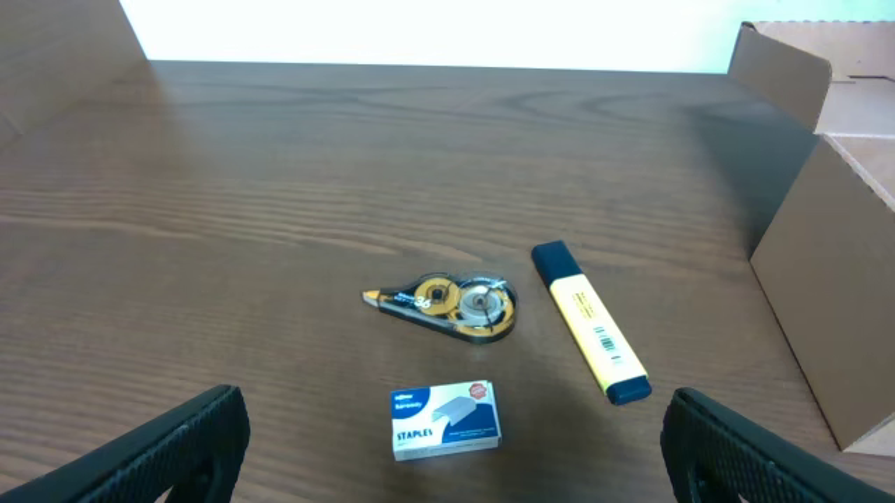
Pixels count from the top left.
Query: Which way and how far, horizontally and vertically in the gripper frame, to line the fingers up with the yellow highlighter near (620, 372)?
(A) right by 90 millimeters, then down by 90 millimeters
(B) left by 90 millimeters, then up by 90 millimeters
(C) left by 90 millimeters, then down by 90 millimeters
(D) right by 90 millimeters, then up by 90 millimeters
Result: (A) right by 90 millimeters, then down by 90 millimeters
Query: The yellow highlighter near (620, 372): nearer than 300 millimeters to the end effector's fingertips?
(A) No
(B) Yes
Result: (B) Yes
